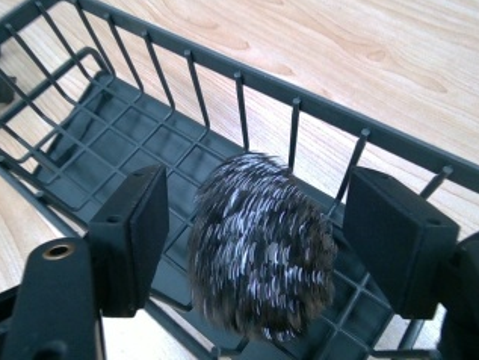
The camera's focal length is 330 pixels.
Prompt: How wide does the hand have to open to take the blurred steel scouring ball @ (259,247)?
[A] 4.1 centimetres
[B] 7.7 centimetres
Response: A

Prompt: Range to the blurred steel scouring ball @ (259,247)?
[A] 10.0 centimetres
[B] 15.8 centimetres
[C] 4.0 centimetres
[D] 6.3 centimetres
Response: A

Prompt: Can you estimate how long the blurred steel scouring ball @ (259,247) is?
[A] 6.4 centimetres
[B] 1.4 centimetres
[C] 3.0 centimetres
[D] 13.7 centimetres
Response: A

